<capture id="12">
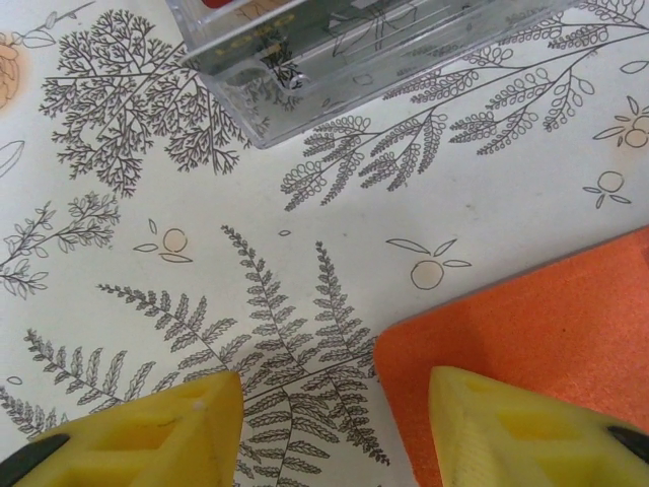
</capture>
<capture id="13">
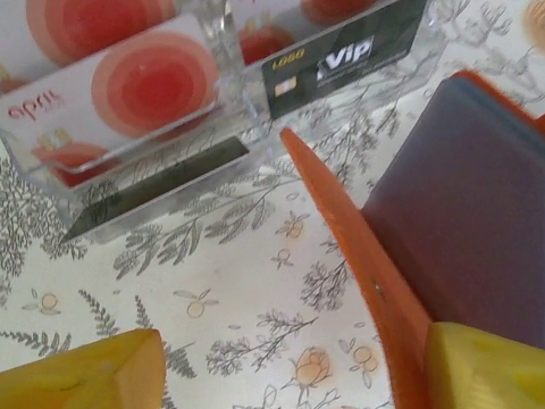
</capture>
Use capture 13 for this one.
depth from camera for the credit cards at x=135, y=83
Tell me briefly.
The z-distance from the camera to the credit cards at x=135, y=83 is 7.1 inches.
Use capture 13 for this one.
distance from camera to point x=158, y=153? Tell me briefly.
Seen from the camera, point x=158, y=153 lies at a depth of 9.2 inches.
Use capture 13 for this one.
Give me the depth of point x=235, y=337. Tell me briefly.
Point x=235, y=337 has a depth from the camera of 8.9 inches.
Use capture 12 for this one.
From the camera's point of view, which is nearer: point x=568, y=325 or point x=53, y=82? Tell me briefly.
Looking at point x=568, y=325 and point x=53, y=82, what sits nearer the lens is point x=568, y=325.
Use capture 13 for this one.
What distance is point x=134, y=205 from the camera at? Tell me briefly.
Seen from the camera, point x=134, y=205 lies at a depth of 8.6 inches.
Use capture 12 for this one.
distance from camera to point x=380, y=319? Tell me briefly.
Point x=380, y=319 lies at roughly 4.2 inches from the camera.
